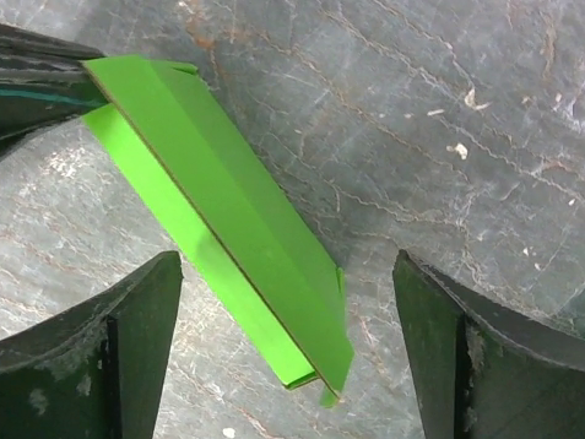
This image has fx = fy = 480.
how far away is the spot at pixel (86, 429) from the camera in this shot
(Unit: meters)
about 0.08m

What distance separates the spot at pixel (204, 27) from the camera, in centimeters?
about 22cm

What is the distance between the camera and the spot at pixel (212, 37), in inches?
about 9in

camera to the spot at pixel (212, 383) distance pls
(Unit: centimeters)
about 27cm

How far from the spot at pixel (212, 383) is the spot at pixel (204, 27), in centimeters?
about 19cm

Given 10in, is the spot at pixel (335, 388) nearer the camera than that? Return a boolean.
true

